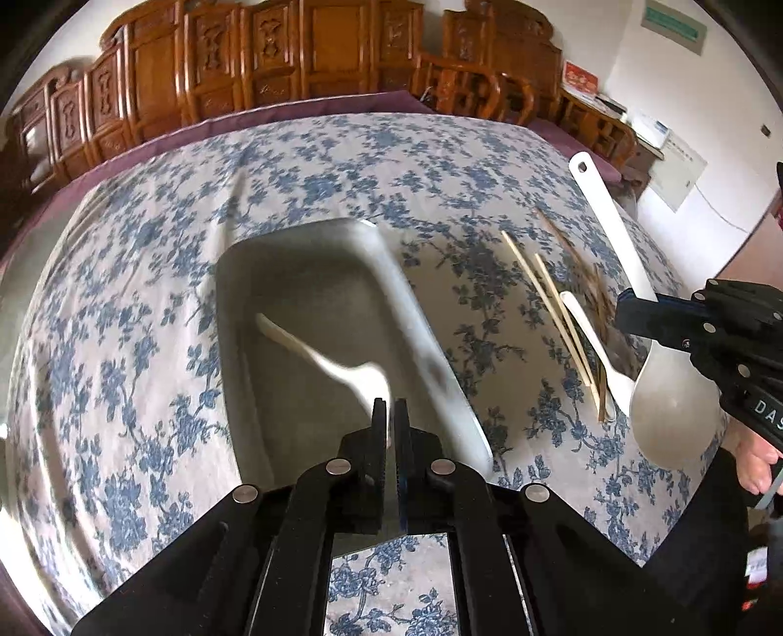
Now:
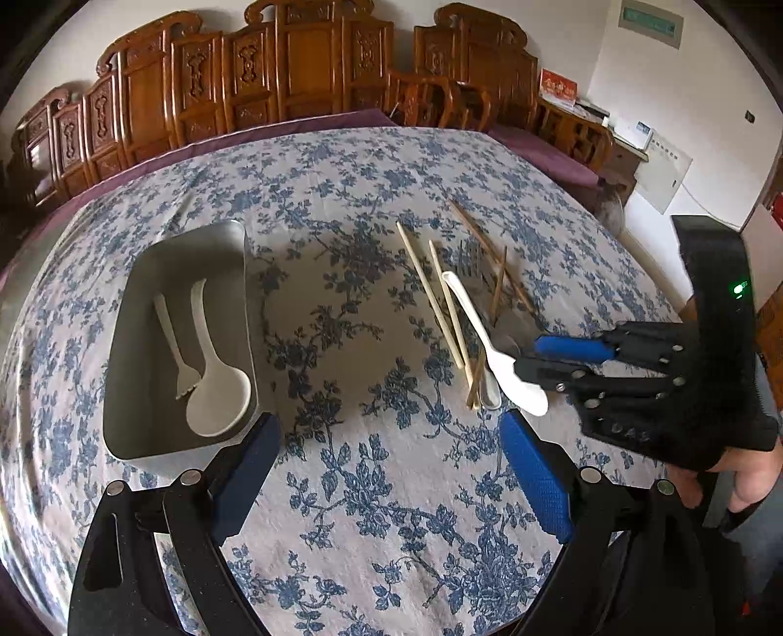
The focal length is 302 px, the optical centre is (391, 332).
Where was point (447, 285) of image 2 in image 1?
[564, 304]
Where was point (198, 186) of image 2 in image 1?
[249, 165]
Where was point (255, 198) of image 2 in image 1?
[334, 185]
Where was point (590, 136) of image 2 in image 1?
[613, 133]
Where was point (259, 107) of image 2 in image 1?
[281, 84]
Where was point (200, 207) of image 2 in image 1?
[262, 191]
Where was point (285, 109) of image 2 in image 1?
[308, 87]
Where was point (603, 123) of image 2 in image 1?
[622, 118]
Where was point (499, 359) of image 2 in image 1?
[617, 378]
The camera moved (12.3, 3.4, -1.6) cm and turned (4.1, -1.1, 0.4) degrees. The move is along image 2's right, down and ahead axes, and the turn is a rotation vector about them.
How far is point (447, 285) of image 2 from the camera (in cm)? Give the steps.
Match in image 1: (564, 304)
Lens distortion: too large to triangulate
Estimated depth ≈ 27.8 cm
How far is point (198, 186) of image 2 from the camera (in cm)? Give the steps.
Match in image 1: (249, 165)
Lens distortion: too large to triangulate
Estimated depth ≈ 38.0 cm
